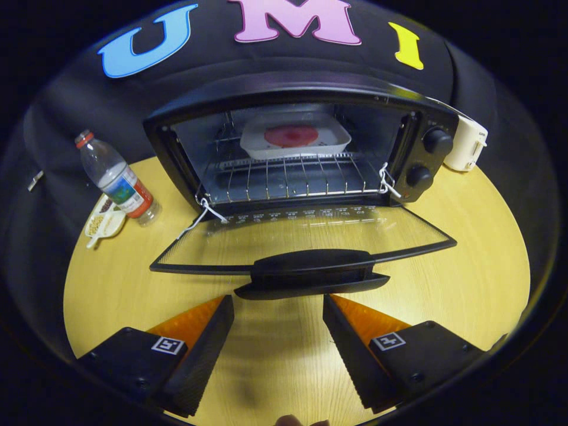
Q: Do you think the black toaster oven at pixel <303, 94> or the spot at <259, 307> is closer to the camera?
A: the black toaster oven at pixel <303, 94>
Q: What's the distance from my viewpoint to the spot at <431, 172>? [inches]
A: 7.5 in
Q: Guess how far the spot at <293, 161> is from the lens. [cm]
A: 29.0 cm
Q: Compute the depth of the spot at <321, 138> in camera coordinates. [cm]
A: 29.3 cm
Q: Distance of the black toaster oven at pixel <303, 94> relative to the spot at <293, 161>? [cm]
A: 16.2 cm
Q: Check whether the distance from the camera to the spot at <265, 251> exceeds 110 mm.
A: yep
